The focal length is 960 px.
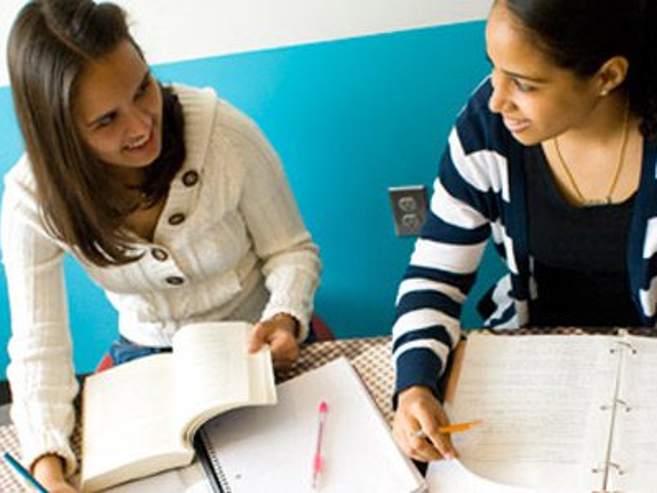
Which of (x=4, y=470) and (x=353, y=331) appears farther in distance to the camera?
(x=353, y=331)

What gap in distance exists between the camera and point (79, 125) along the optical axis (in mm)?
1239

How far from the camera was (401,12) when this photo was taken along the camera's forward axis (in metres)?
1.59

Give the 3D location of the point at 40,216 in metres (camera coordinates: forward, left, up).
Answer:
(1.36, 0.40, 0.04)

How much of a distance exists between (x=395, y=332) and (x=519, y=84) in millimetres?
333

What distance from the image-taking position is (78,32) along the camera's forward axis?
3.88ft

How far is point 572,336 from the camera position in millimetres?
1112

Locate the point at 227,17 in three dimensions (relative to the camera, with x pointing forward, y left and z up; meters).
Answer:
(1.65, 0.17, 0.39)

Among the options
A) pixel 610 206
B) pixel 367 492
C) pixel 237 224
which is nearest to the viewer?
pixel 367 492

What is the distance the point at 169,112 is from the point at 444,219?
0.43 meters

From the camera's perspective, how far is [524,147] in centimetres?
123

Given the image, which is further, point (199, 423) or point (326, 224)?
point (326, 224)

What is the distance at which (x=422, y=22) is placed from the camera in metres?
1.60

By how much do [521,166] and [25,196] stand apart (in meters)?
0.68

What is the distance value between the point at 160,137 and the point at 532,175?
1.64 feet

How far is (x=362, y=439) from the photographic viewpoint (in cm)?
108

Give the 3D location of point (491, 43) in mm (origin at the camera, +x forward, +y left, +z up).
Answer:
(1078, -183, 228)

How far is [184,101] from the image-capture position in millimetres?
1421

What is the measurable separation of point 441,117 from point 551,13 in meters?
0.70

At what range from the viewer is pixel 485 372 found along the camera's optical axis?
43.1 inches

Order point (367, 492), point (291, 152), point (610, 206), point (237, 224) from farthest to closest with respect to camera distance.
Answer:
point (291, 152) > point (237, 224) > point (610, 206) > point (367, 492)

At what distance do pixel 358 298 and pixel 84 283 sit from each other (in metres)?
0.59

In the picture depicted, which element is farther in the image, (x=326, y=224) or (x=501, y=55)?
(x=326, y=224)
